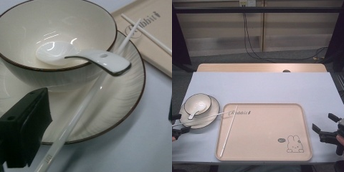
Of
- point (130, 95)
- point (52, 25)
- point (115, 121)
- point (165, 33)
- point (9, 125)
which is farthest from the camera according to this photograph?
point (165, 33)

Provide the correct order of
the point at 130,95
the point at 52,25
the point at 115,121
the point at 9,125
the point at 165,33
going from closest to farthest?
the point at 9,125, the point at 115,121, the point at 130,95, the point at 52,25, the point at 165,33

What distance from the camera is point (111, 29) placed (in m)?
0.155

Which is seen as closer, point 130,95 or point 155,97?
point 130,95

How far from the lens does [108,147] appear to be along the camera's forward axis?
15.7cm

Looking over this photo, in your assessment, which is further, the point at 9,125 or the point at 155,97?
the point at 155,97

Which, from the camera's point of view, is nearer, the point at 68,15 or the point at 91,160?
the point at 91,160

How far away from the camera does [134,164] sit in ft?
0.485

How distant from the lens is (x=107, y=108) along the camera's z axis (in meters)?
0.171

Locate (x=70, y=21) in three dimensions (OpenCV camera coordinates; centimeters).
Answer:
(-1.8, -7.7, 18.6)

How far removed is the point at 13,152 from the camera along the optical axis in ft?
0.223

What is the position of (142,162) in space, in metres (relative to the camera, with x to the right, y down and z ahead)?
(0.056, 0.075, 0.149)

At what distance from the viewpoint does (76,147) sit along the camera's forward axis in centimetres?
15.7

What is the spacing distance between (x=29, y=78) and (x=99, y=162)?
0.101 metres

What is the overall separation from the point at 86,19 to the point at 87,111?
106 millimetres

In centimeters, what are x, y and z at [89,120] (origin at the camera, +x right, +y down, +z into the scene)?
(0.4, 3.7, 16.4)

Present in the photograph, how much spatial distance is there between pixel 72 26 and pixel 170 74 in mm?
140

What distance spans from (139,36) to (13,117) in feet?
0.789

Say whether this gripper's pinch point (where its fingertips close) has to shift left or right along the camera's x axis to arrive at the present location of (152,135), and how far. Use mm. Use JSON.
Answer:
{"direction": "right", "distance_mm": 56}

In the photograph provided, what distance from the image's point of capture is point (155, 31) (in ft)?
0.855

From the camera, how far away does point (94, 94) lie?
0.181 meters

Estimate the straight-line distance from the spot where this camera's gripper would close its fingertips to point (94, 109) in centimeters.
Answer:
6.4

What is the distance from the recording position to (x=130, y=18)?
0.281 meters

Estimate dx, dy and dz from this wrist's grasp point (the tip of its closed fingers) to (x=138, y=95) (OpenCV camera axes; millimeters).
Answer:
(37, 2, 42)

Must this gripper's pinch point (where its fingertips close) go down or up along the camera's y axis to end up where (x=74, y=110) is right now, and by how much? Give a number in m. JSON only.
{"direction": "down", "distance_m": 0.020}

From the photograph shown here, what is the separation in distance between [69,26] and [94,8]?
3.7 cm

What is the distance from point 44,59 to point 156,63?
147 millimetres
